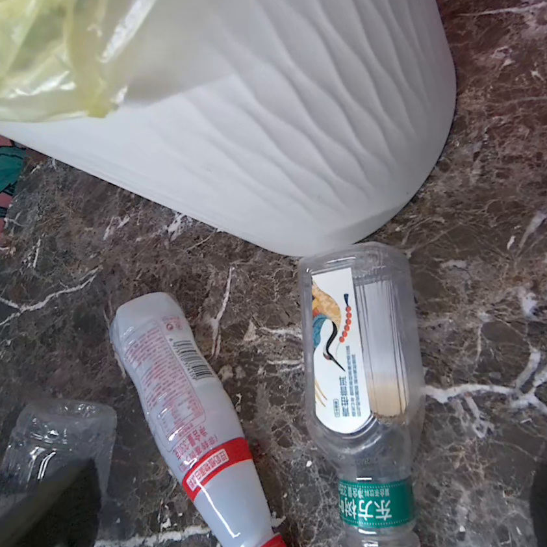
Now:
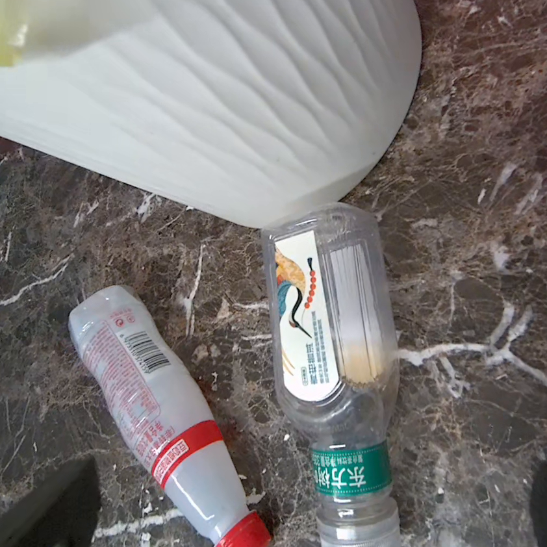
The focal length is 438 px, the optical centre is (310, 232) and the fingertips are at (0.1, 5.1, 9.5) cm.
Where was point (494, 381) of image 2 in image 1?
[518, 425]
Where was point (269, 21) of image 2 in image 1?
[328, 78]
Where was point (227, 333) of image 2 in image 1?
[253, 356]
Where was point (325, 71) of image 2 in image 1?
[372, 121]
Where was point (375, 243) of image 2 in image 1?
[405, 280]
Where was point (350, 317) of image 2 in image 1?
[381, 353]
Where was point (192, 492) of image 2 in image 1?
[222, 508]
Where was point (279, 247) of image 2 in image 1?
[315, 281]
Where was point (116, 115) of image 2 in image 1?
[180, 155]
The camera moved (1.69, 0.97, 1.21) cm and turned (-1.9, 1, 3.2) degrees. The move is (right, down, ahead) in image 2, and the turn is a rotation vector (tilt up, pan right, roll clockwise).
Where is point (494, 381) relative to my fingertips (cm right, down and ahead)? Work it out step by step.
Same point in image 1: (518, 425)
Lens distortion: small
Without the rotation = (518, 425) rotated by (1.9, -1, -3.2) degrees = (516, 395)
Parallax in x = 516 - 494 = 22 px
Pixels from centre = 516 - 310 = 206 px
Depth = (focal length * move right - pixels from centre * move ahead) / parallax = (438 * 1.69 - 206 * 1.21) / 22 = (740.22 - 249.26) / 22 = 490.96 / 22 = 22.3 cm
Right of the camera ≈ 9.3 cm
Down from the camera ≈ 7.1 cm
Offset = (right, down, depth) - fingertips = (9.3, 7.1, 22.3) - (0.1, 5.1, 9.5) = (9.2, 2.0, 12.8) cm
Between the fingers? no
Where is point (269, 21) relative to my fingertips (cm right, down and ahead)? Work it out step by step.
Same point in image 1: (328, 78)
Lens distortion: small
Without the rotation = (328, 78) rotated by (1.9, -1, -3.2) degrees = (311, 61)
Parallax in x = 311 - 269 = 42 px
Pixels from centre = 311 - 310 = 1 px
Depth = (focal length * move right - pixels from centre * move ahead) / parallax = (438 * 1.69 - 1 * 1.21) / 42 = (740.22 - 1.21) / 42 = 739.01 / 42 = 17.6 cm
Right of the camera ≈ -1.7 cm
Down from the camera ≈ -7.9 cm
Offset = (right, down, depth) - fingertips = (-1.7, -7.9, 17.6) - (0.1, 5.1, 9.5) = (-1.8, -13.0, 8.1) cm
Between the fingers? no
